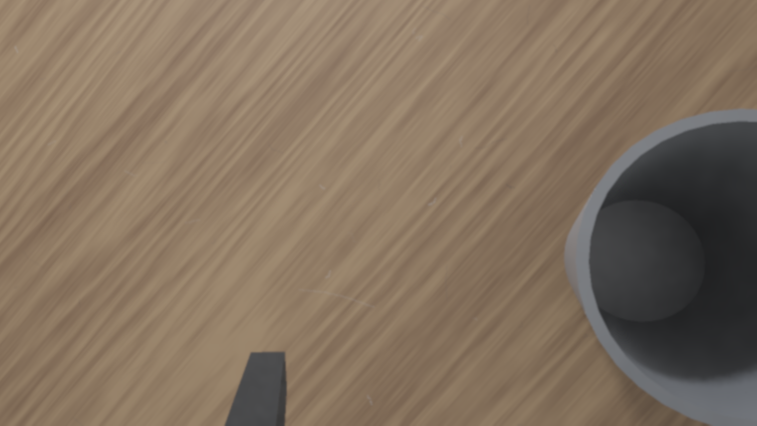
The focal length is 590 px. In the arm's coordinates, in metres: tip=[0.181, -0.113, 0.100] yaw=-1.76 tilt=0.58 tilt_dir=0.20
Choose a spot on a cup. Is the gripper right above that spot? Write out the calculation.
Cup: at (677, 265)
Where the gripper would land: (500, 296)
Error right in the picture ≈ 0.065 m
Error up in the picture ≈ 0.012 m
Picture right, in the arm's axes = (cos(yaw), sin(yaw)) = (cos(-1.76), sin(-1.76)) = (-0.188, -0.982)
Picture up, in the arm's axes = (-sin(yaw), cos(yaw)) = (0.982, -0.188)
Move = error right × picture right + error up × picture up = 0.065 × (-0.188, -0.982) + 0.012 × (0.982, -0.188) = (0.000, -0.066) m
New position = tip + move = (0.181, -0.113) + (0.000, -0.066) = (0.181, -0.179) m
Distance to move = √(0.000² + (-0.066)²) = 0.066 m
Lined up (within 0.02 m)? 0.066 ≥ 0.02, so no
